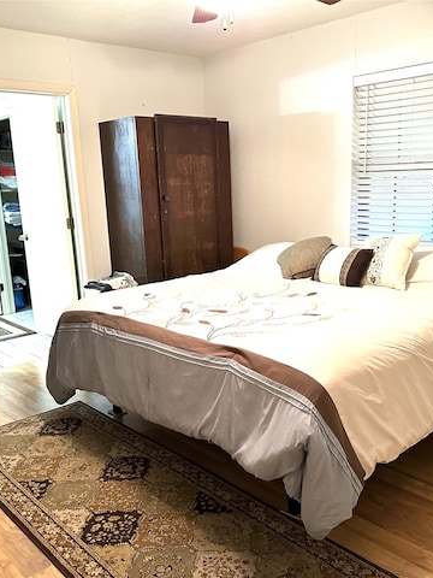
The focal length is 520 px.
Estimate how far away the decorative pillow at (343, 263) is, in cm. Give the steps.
Edge pixels: (316, 266), (369, 266)
Real size ≈ 32.4 cm
Size in pixels = 369 - 316 = 53 px
Depth = focal length · real size / size in pixels = 520 · 32.4 / 53 = 317.9 cm
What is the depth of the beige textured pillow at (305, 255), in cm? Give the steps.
Edge pixels: (276, 261), (332, 243)
Real size ≈ 40.1 cm
Size in pixels = √((332 - 276)² + (261 - 243)²) = 59 px
Depth = focal length · real size / size in pixels = 520 · 40.1 / 59 = 353.4 cm
